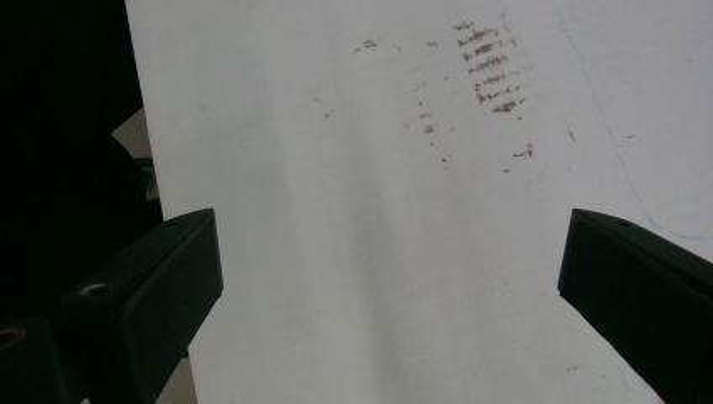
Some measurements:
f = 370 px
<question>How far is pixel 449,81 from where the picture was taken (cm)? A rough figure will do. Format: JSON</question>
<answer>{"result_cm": 25}</answer>
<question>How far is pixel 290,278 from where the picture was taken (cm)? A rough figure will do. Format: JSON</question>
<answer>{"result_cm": 23}</answer>
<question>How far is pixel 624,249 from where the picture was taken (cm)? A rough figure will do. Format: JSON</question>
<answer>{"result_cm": 7}</answer>
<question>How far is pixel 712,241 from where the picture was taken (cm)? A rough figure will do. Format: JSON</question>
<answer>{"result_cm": 23}</answer>
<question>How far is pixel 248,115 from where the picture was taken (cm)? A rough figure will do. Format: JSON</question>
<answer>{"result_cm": 25}</answer>
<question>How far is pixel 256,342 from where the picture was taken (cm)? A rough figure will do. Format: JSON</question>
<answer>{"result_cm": 22}</answer>
